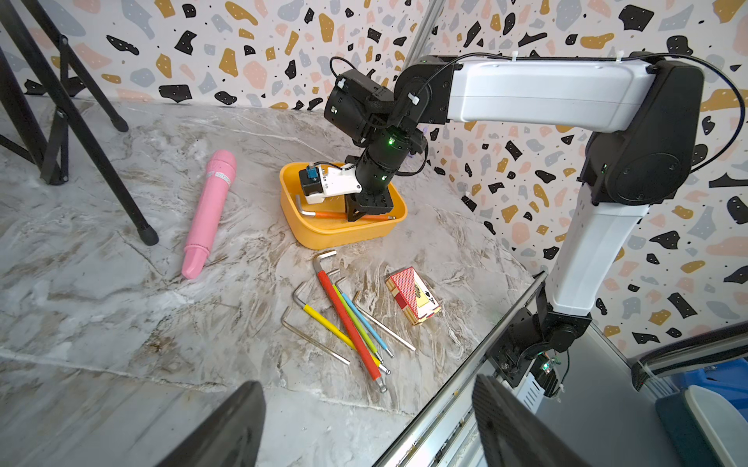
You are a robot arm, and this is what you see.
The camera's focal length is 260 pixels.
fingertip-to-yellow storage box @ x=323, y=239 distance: 0.37 m
